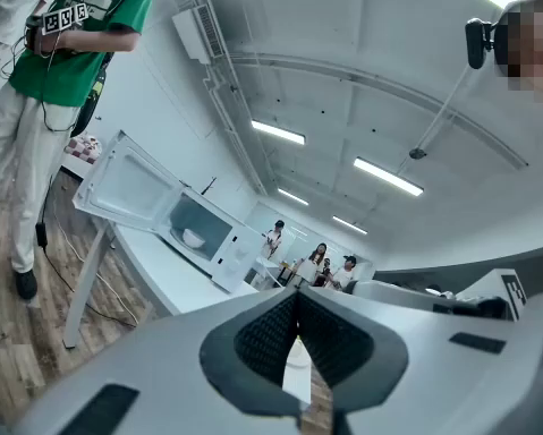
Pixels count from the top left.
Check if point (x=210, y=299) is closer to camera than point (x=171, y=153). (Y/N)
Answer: Y
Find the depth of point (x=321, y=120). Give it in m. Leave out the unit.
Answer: 3.07
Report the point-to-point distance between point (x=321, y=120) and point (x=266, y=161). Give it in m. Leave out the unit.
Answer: 2.59
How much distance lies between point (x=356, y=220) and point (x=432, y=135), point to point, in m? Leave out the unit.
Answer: 4.13
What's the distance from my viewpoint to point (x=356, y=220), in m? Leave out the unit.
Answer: 5.54
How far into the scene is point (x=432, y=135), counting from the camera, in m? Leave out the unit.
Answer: 1.69
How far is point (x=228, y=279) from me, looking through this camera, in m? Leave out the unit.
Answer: 0.61
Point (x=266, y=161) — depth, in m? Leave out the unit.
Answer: 5.38
